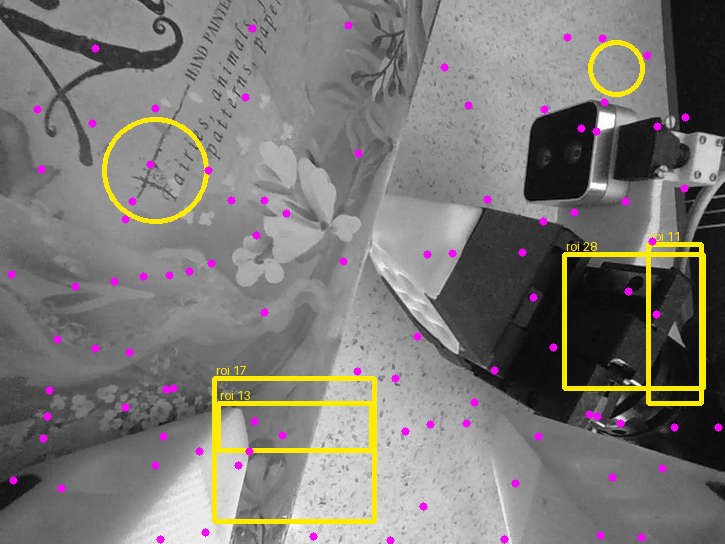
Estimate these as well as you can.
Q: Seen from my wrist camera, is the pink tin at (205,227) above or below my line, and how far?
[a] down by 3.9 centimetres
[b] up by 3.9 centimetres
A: b
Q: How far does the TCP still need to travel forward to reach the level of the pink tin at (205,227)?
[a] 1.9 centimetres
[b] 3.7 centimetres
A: a
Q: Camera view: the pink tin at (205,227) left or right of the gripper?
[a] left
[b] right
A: a
